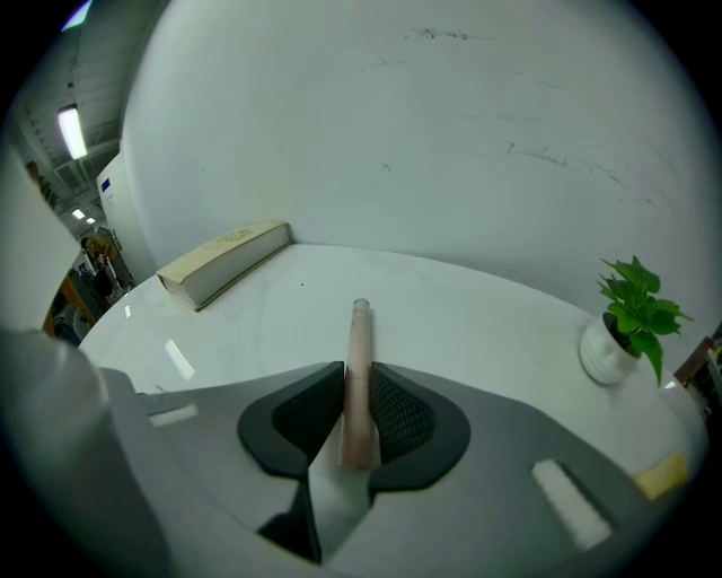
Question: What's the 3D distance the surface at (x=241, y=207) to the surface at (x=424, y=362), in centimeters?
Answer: 46.6 centimeters

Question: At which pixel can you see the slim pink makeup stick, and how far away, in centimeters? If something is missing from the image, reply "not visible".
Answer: (x=359, y=371), 11.3 centimeters

